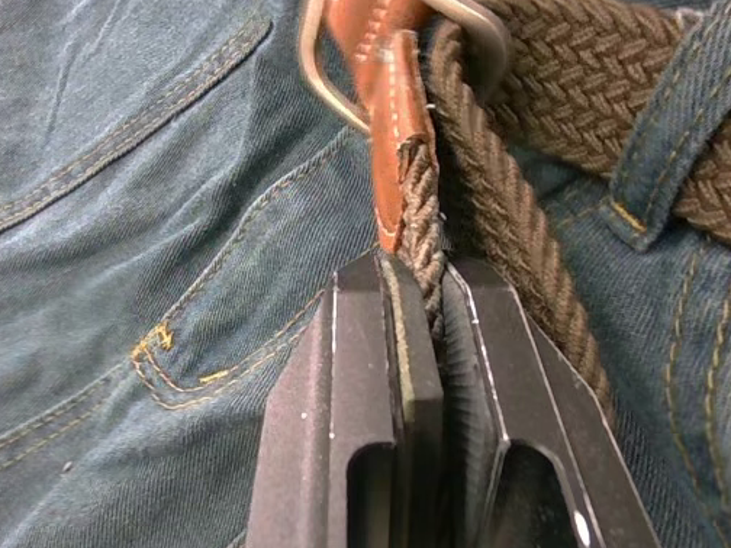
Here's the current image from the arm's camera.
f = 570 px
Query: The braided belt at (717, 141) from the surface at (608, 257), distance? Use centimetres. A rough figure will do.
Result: The distance is about 3 cm.
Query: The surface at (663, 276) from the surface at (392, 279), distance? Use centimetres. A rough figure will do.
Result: The distance is about 6 cm.
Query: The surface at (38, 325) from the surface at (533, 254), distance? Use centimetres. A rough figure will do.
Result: The distance is about 17 cm.
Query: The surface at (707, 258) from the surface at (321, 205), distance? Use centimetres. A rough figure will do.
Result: The distance is about 9 cm.
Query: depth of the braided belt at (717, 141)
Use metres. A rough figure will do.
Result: The depth is 0.09 m.
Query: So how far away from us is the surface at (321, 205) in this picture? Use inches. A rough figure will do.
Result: It's about 6 in away.
